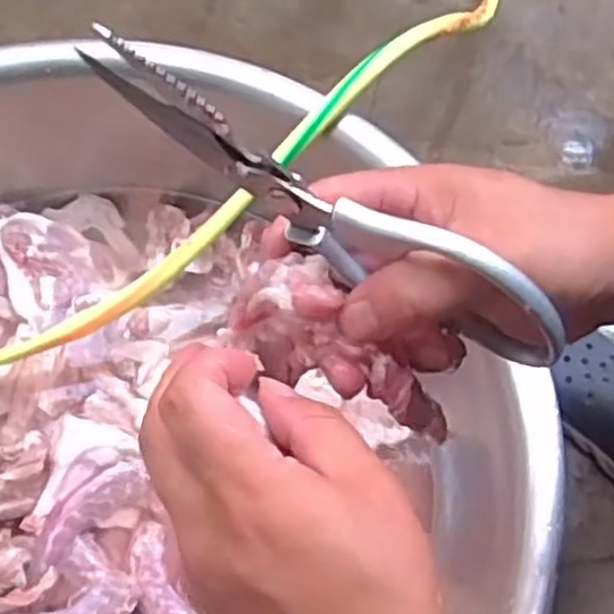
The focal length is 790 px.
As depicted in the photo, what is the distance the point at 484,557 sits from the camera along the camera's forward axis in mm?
771

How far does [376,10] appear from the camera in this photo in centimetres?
111.2

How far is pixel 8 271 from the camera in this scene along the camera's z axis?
2.757 ft

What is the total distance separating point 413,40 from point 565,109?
0.430 m

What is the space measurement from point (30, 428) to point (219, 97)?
1.208 ft

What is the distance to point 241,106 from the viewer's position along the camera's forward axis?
75.8 centimetres

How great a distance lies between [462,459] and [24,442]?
42.1 cm

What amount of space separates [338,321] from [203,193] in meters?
0.607

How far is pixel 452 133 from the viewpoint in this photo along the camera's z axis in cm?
106.0

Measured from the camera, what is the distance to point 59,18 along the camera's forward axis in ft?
3.587

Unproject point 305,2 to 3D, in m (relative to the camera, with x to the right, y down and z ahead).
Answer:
(0.000, -0.409, 1.111)

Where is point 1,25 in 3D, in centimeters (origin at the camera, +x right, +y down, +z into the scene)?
(-41.6, -38.1, 113.2)

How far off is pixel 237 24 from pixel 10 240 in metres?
0.455

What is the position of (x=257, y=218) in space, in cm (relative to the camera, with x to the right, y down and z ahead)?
(-5.2, -9.2, 85.9)

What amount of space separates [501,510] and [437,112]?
0.549 metres

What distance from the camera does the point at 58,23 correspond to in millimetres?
1091

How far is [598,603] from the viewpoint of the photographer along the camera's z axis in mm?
771

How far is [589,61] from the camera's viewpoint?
44.01 inches
